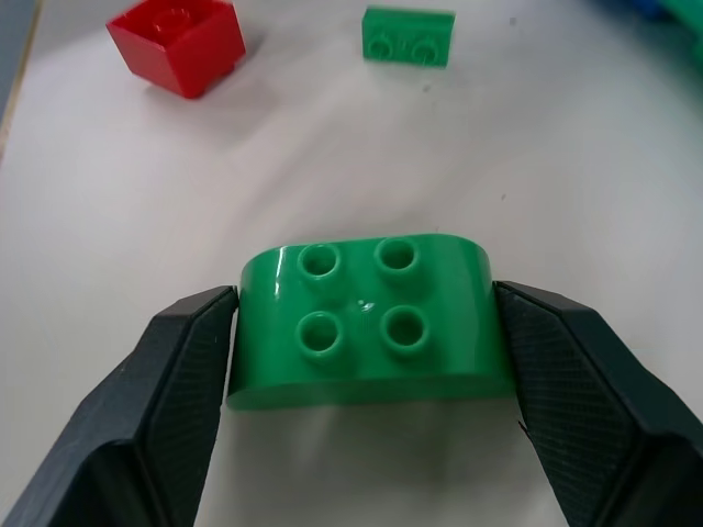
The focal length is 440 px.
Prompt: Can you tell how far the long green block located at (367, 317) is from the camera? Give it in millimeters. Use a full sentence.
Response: Measured from the camera, the long green block located at (367, 317) is 85 mm away.

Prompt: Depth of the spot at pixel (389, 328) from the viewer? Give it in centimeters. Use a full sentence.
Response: The range from the camera to the spot at pixel (389, 328) is 8.3 cm.

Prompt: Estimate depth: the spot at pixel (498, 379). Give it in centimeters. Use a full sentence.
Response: The distance from the camera to the spot at pixel (498, 379) is 8.5 cm.

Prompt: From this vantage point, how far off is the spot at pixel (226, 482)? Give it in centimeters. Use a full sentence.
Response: Along the camera's viewing axis, the spot at pixel (226, 482) is 9.6 cm out.

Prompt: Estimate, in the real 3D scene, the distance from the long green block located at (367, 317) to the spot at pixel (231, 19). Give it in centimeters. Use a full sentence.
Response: From the long green block located at (367, 317) to the spot at pixel (231, 19) it is 12.9 cm.

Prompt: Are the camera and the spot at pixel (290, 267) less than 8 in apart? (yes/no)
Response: Yes.

